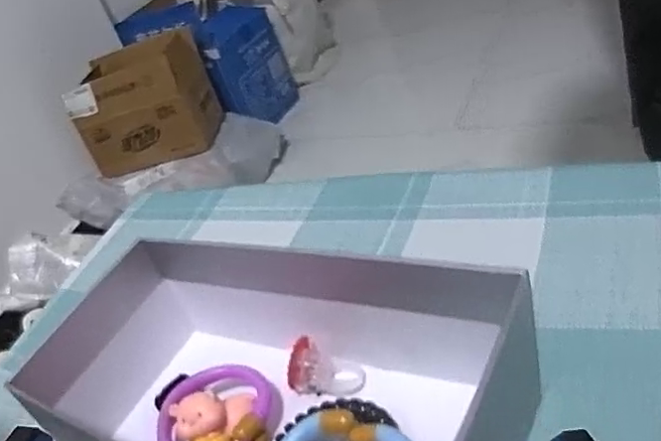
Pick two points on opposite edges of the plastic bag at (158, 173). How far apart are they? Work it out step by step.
Real span ≈ 50.9 cm
Endpoints: (58, 204), (283, 136)
Span in the image = sqrt((283 - 58)^2 + (204 - 136)^2) = 235 px
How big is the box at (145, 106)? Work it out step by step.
Real span ≈ 29.0 cm
Endpoints: (79, 134), (209, 81)
Span in the image = sqrt((209 - 79)^2 + (134 - 81)^2) = 140 px
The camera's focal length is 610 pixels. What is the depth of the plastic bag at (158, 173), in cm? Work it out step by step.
Depth = focal length * real span / span in the image = 610 * 50.9 / 235 = 132.1 cm
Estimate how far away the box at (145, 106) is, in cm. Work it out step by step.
Depth = focal length * real span / span in the image = 610 * 29.0 / 140 = 126.4 cm
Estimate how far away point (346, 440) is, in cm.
21.1
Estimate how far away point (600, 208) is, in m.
0.279
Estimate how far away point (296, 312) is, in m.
0.254
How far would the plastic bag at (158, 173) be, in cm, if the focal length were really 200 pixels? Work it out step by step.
Depth = focal length * real span / span in the image = 200 * 50.9 / 235 = 43.3 cm
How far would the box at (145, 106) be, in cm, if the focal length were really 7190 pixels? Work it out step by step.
Depth = focal length * real span / span in the image = 7190 * 29.0 / 140 = 1489.4 cm
